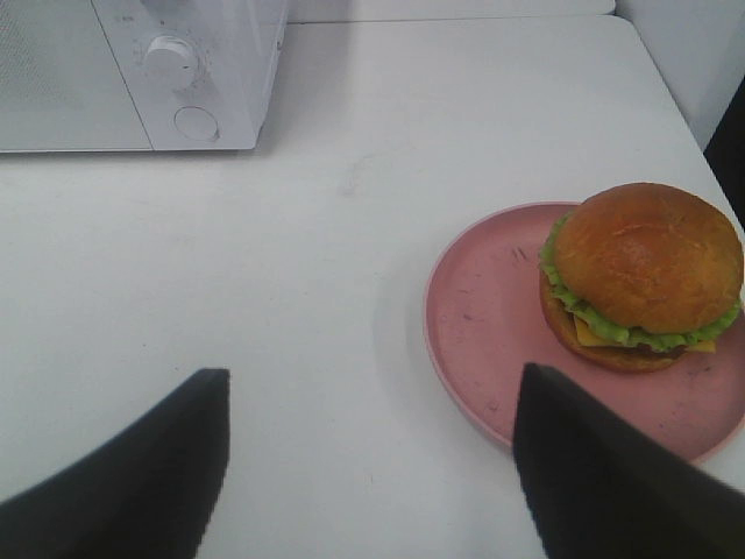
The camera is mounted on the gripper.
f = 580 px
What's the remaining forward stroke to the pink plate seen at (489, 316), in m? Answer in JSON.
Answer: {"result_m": 0.268}
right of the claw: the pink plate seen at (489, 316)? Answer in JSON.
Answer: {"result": true}
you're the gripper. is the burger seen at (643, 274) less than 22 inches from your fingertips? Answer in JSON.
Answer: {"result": true}
